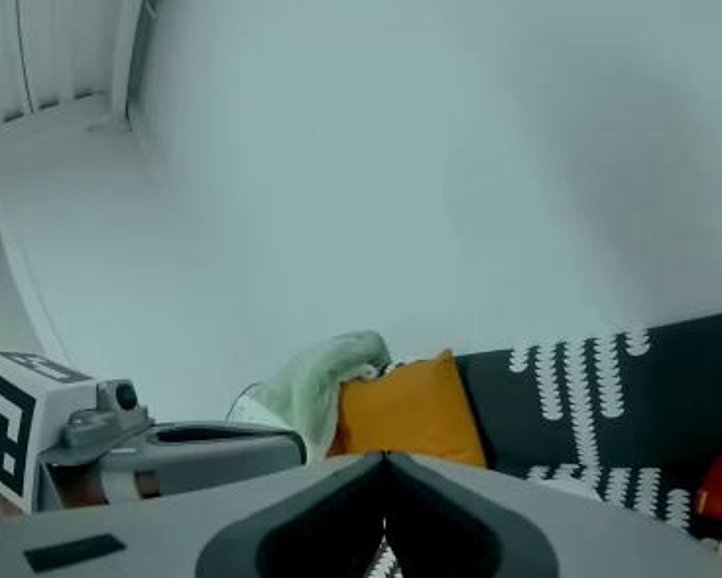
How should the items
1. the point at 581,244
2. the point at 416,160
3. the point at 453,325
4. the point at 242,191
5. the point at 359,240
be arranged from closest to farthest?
1. the point at 581,244
2. the point at 416,160
3. the point at 453,325
4. the point at 359,240
5. the point at 242,191

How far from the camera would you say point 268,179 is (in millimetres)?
1040

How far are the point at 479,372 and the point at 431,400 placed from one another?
147 mm

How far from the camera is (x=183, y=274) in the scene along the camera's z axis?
169.8cm

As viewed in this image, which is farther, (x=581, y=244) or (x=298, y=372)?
(x=298, y=372)

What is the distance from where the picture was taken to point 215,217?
4.657ft

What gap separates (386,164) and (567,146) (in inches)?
16.30

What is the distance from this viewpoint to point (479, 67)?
0.486 m

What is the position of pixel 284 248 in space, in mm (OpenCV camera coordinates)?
(-296, -156, 1131)

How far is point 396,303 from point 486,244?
0.337 metres

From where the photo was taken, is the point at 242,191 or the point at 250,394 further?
the point at 242,191

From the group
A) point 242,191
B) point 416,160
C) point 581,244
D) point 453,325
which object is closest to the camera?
point 581,244

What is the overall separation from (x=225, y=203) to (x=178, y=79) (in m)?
0.719

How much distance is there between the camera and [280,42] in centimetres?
76.6

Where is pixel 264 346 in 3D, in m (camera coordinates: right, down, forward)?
(-0.527, 0.312, 1.568)

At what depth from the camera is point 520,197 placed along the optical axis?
0.543 m

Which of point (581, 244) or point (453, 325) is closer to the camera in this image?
point (581, 244)

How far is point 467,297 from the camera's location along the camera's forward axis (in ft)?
2.343

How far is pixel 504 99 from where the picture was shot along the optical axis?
484 mm

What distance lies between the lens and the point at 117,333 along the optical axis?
1416mm

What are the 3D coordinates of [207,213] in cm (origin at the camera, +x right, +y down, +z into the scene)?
(-80.7, -40.2, 146.6)

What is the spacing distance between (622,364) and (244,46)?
1.424 metres

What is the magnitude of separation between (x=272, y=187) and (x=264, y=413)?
30.40 inches
